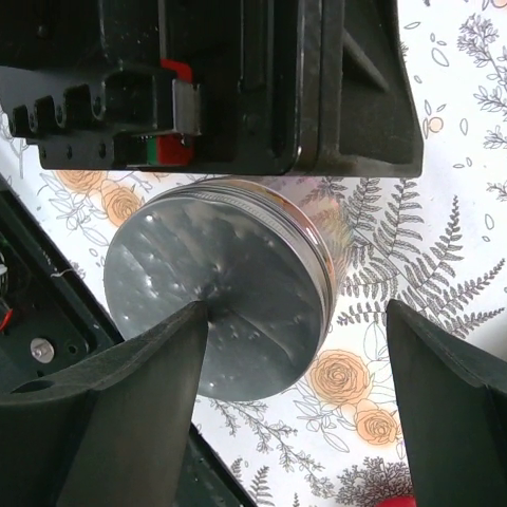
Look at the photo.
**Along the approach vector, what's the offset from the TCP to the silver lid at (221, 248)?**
0.4 inches.

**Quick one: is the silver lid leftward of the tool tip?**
Yes.

